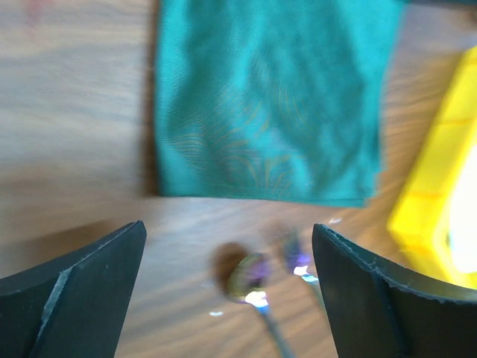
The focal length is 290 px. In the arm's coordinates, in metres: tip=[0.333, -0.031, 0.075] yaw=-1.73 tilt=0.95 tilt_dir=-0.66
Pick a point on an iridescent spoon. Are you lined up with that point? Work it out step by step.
Iridescent spoon: at (250, 272)
Spot straight below the gripper: (178, 212)
Error right in the picture: about 0.056 m
Error up in the picture: about -0.052 m
Picture right, in the arm's axes = (cos(yaw), sin(yaw)) = (cos(-1.73), sin(-1.73)) = (-0.159, -0.987)
Picture up, in the arm's axes = (-sin(yaw), cos(yaw)) = (0.987, -0.159)
Move = error right * picture right + error up * picture up = 0.056 * (-0.159, -0.987) + (-0.052) * (0.987, -0.159) = (-0.060, -0.047) m
Goal = tip + move = (0.333, -0.031) + (-0.060, -0.047) = (0.273, -0.078) m
Distance to move = sqrt((-0.060)^2 + (-0.047)^2) = 0.076 m
Lined up (within 0.02 m)? 0.076 >= 0.02, so no
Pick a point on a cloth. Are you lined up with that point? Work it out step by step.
Cloth: at (269, 89)
Spot straight below the gripper: (178, 212)
Error right in the picture: about 0.075 m
Error up in the picture: about 0.094 m
Picture right, in the arm's axes = (cos(yaw), sin(yaw)) = (cos(-1.73), sin(-1.73)) = (-0.159, -0.987)
Picture up, in the arm's axes = (-sin(yaw), cos(yaw)) = (0.987, -0.159)
Move = error right * picture right + error up * picture up = 0.075 * (-0.159, -0.987) + 0.094 * (0.987, -0.159) = (0.081, -0.089) m
Goal = tip + move = (0.333, -0.031) + (0.081, -0.089) = (0.414, -0.120) m
Distance to move = sqrt(0.081^2 + (-0.089)^2) = 0.120 m
Lined up (within 0.02 m)? 0.120 >= 0.02, so no
